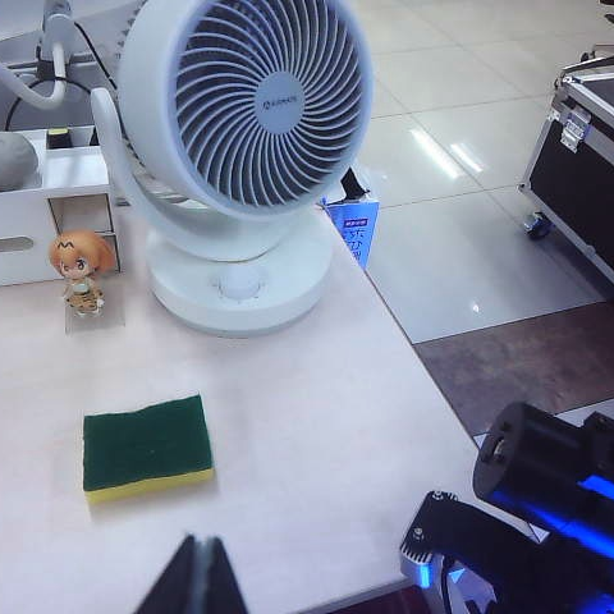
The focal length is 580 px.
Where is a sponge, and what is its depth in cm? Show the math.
Position in the image: (152, 448)
Endpoints: (83, 461), (208, 437)
Apparent size = √((208 − 83)² + (461 − 437)²) = 127 px
True size ≈ 10.1 cm
Depth = focal length × true size ÷ apparent size = 580 × 10.1 ÷ 127 = 46.1 cm
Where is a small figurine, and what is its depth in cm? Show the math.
Position in the image: (82, 255)
Endpoints: (72, 232), (100, 306)
Apparent size = √((100 − 72)² + (306 − 232)²) = 79 px
True size ≈ 8.1 cm
Depth = focal length × true size ÷ apparent size = 580 × 8.1 ÷ 79 = 59.5 cm
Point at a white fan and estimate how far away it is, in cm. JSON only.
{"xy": [243, 99], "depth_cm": 44.3}
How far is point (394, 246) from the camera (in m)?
1.925
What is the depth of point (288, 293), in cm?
58.7
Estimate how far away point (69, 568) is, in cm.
44.1
